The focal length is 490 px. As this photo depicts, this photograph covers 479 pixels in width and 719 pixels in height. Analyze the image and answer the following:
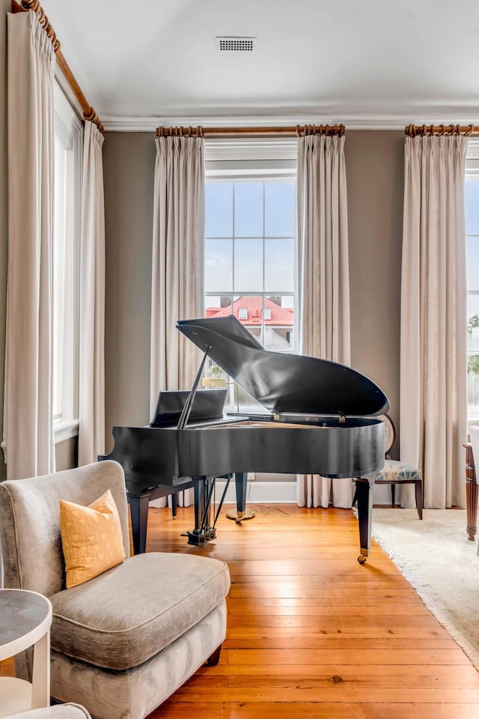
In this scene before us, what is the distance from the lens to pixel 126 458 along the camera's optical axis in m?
2.76

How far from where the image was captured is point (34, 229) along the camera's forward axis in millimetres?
2566

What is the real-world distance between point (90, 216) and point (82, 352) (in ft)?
3.52

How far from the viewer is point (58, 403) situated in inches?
148

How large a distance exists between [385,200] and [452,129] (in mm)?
800

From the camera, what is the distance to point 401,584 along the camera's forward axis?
276 centimetres

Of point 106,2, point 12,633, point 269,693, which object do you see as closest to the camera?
point 12,633

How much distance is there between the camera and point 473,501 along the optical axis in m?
3.33

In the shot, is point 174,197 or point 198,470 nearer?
point 198,470

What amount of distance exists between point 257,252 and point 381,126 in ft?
5.15

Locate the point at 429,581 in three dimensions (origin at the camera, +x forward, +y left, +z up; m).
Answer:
(2.77, -1.07, -1.25)

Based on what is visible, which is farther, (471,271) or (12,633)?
(471,271)

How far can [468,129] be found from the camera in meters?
4.28

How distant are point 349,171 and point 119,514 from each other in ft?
12.0

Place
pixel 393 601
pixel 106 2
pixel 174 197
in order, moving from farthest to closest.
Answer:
pixel 174 197 → pixel 106 2 → pixel 393 601

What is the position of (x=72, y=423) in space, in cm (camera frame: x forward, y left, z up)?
(372, 126, -48)

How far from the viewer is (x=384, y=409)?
3.02 metres

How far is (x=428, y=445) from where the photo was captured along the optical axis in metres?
4.26

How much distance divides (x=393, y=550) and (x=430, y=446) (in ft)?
4.29

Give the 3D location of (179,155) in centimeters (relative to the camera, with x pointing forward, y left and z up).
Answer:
(436, 53, 181)

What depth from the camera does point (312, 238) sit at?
4340 mm

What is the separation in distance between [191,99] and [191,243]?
1.20m

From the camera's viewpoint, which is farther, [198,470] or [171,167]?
[171,167]
